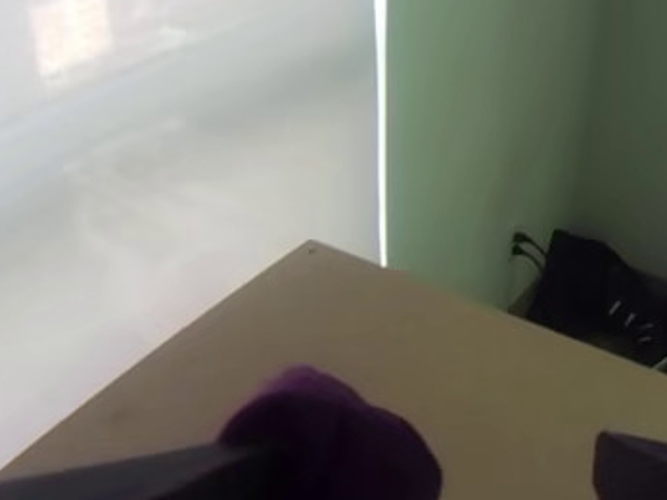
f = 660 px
[request] How far off is the spot at column 89, row 217 from whoever took this picture?
[reply] The picture puts the spot at column 89, row 217 at a depth of 67.0 cm.
[request] Estimate the distance that separates the spot at column 89, row 217 and the spot at column 572, row 479.
[reply] The distance from the spot at column 89, row 217 to the spot at column 572, row 479 is 53.2 cm.
[request] Which of these is closer to the viewer: the spot at column 631, row 98 or the spot at column 464, row 207?
[reply] Looking at the spot at column 631, row 98 and the spot at column 464, row 207, what sits nearer the lens is the spot at column 464, row 207.
[request] how far between the spot at column 549, row 144 and the spot at column 493, row 410
[reply] The direct distance between the spot at column 549, row 144 and the spot at column 493, row 410 works out to 122.6 cm.
